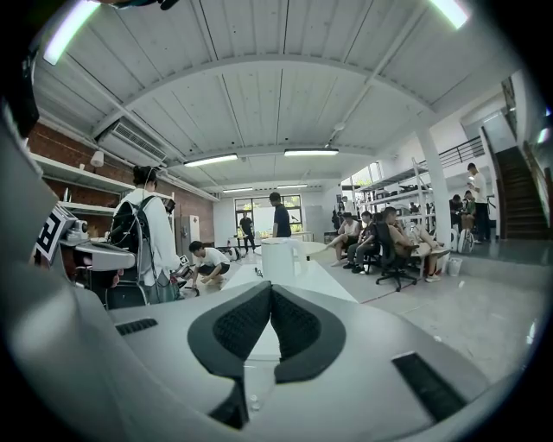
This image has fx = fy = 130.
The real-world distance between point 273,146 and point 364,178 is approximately 16.0 feet.
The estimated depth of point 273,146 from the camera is 8.6 feet.
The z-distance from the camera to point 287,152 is 7.8 feet.
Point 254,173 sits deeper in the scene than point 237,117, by 7.4 feet.
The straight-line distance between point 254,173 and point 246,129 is 6.4 feet.
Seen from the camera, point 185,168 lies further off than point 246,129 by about 3.2 feet.
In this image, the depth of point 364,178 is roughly 17.0 feet.
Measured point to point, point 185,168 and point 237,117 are 7.5 feet apart.
